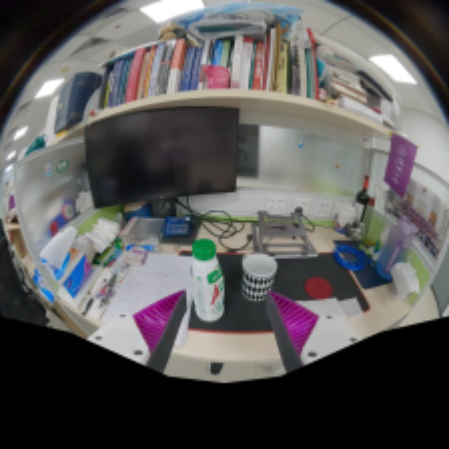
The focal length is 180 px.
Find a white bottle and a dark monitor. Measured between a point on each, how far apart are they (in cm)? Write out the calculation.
White bottle: pixel (207, 283), depth ≈ 28.9 cm
Dark monitor: pixel (161, 155), depth ≈ 53.8 cm
Offset in the image plane ≈ 38.5 cm
Depth offset = 53.8 - 28.9 = 24.9 cm
Total distance = √(offset in the image plane² + depth offset²) = √(38.5² + 24.9²) = 45.9 cm
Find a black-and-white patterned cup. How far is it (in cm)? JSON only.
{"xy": [259, 277], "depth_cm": 36.6}
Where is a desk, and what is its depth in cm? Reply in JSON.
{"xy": [225, 345], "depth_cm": 30.1}
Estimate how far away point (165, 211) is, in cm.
69.9
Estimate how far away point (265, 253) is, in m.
0.568
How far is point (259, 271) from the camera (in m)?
0.431
